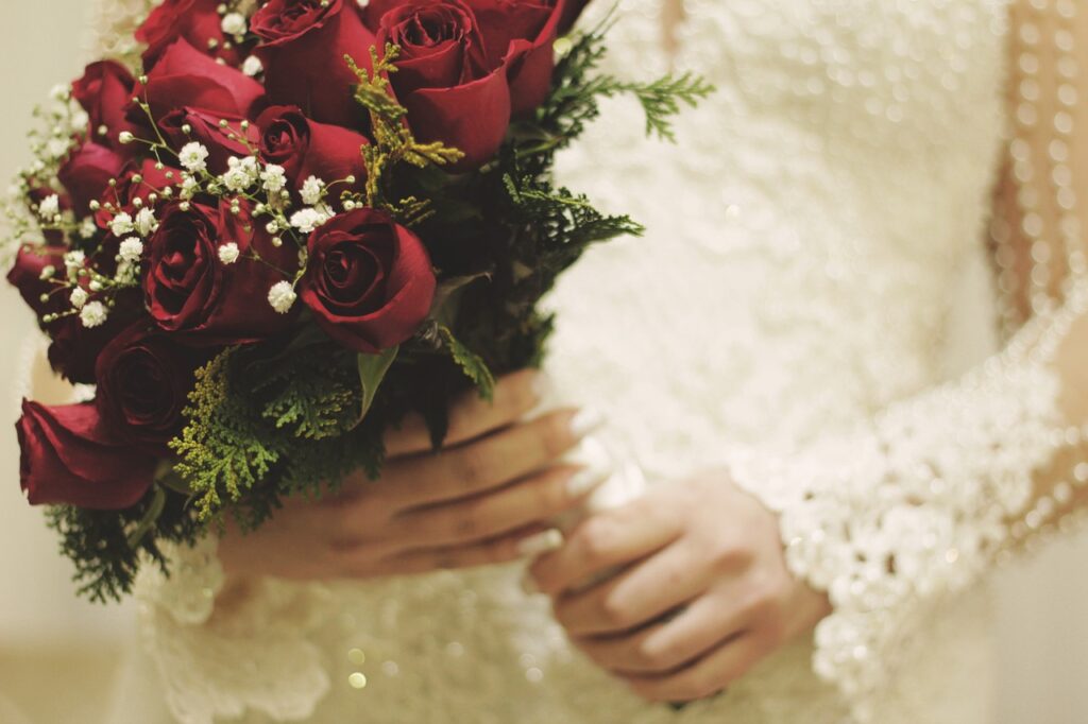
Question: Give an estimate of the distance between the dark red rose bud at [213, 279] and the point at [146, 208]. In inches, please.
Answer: 1.8 in

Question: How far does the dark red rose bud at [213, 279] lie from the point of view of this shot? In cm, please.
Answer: 53.6 cm

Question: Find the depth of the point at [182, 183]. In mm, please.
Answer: 554 mm

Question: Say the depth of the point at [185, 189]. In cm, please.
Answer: 54.1 cm

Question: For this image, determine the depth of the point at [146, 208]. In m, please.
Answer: 0.556 m

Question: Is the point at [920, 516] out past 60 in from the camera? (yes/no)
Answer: no

